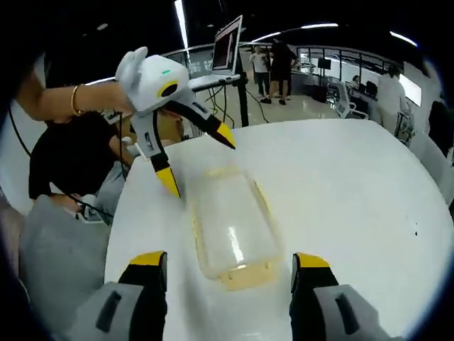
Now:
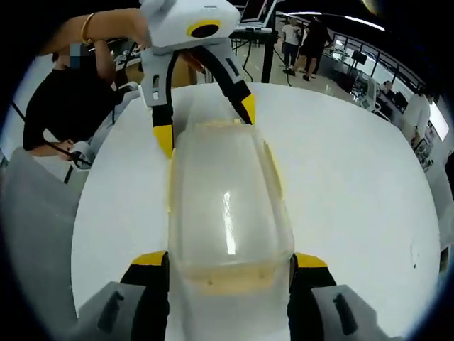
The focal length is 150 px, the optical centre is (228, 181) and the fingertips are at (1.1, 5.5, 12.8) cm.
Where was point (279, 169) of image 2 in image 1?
[268, 198]
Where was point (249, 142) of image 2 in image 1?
[243, 181]
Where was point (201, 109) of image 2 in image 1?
[196, 165]
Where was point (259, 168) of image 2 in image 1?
[254, 199]
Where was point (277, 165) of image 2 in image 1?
[264, 195]
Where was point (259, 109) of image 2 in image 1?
[243, 151]
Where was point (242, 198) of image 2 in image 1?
[244, 225]
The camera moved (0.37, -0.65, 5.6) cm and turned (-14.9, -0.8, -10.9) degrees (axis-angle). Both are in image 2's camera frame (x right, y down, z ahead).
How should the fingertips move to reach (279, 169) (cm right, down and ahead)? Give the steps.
Match in image 1: (268, 198)
Lens distortion: small
Without the rotation = (268, 198) rotated by (14.9, 0.8, 10.9) degrees = (270, 167)
Disparity in x = 270 - 279 = -9 px, too small to triangulate
Depth by eye ≈ 16.6 cm
Right of the camera ≈ 6.0 cm
Down from the camera ≈ -1.4 cm
From the fingertips = (right, down, depth) - fingertips = (6.0, -1.4, 16.6) - (1.1, 5.5, 12.8) = (4.9, -6.9, 3.8) cm
Between the fingers? no
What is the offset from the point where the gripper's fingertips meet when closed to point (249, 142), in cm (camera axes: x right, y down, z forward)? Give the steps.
Match in image 1: (243, 181)
Lens distortion: small
Without the rotation = (243, 181) rotated by (14.9, 0.8, 10.9) degrees = (249, 145)
Disparity in y = 145 - 142 = 3 px, too small to triangulate
Depth by eye ≈ 18.4 cm
Right of the camera ≈ 2.7 cm
Down from the camera ≈ -5.0 cm
From the fingertips = (right, down, depth) - fingertips = (2.7, -5.0, 18.4) - (1.1, 5.5, 12.8) = (1.6, -10.5, 5.6) cm
Between the fingers? no
